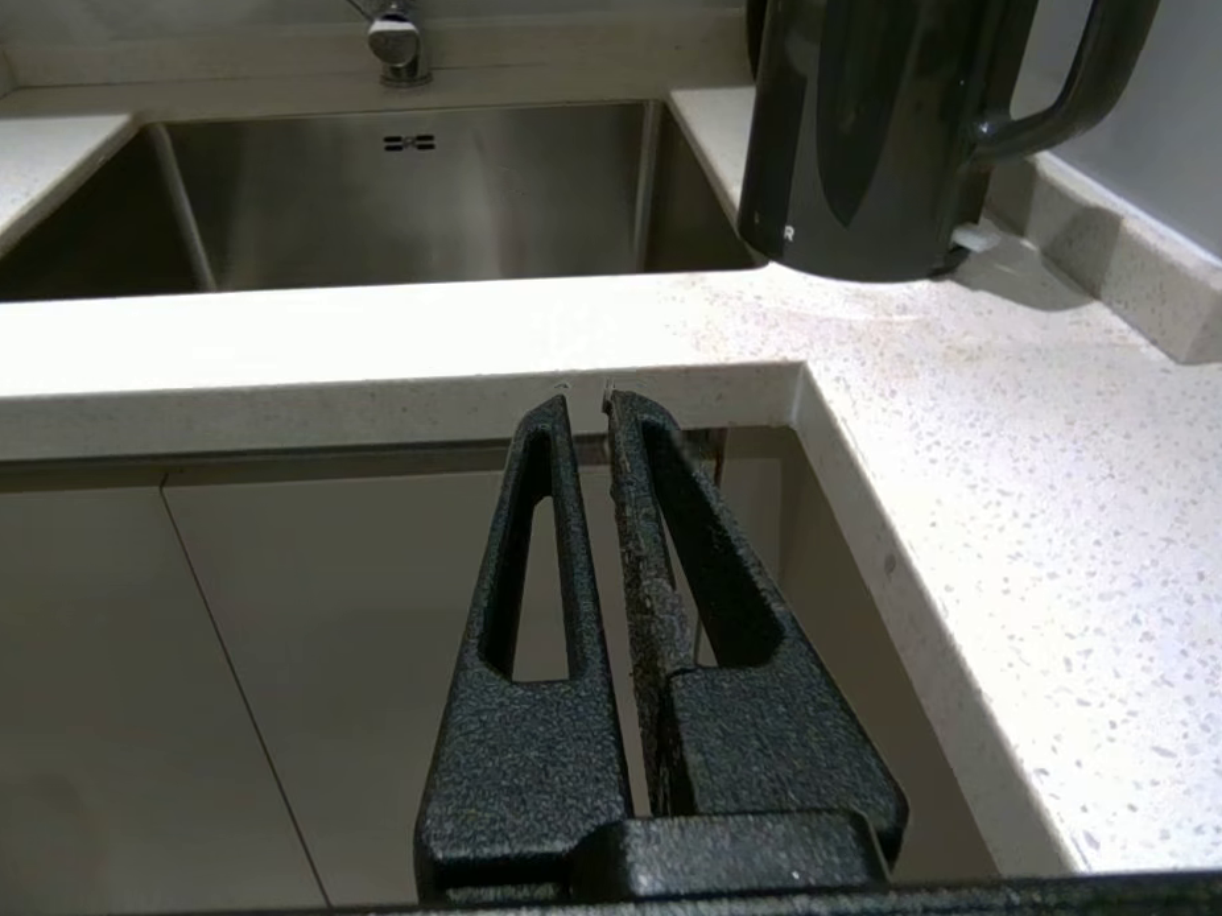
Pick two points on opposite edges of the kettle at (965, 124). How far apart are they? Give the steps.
True span ≈ 16.7 cm
Edge pixels: (751, 124), (1095, 124)
Apparent span = 1095 − 751 = 344 px
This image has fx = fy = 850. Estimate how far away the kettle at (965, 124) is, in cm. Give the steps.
Distance = focal length × true span / apparent span = 850 × 16.7 / 344 = 41.3 cm
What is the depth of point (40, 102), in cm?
79.5
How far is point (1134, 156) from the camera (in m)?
0.437
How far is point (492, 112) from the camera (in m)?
0.782
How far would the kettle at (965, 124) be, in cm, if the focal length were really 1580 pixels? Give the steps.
Distance = focal length × true span / apparent span = 1580 × 16.7 / 344 = 76.7 cm
